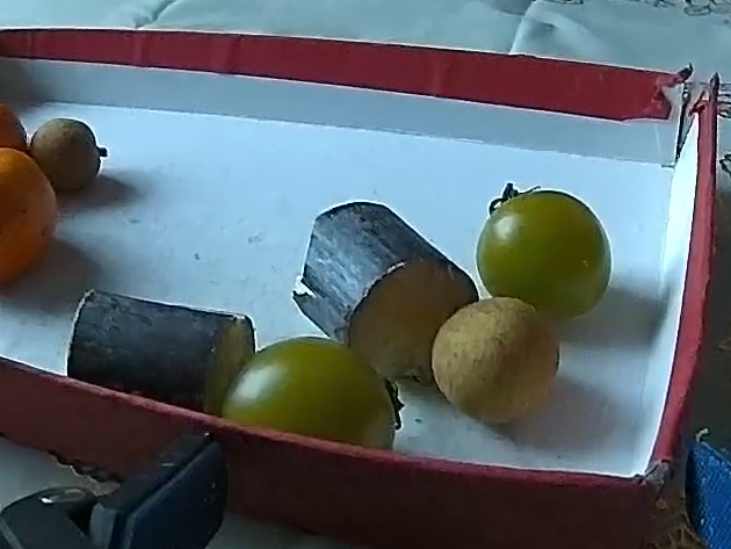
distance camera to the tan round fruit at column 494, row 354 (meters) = 0.191
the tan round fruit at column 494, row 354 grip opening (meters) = 0.028
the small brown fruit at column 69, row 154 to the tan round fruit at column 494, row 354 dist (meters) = 0.178
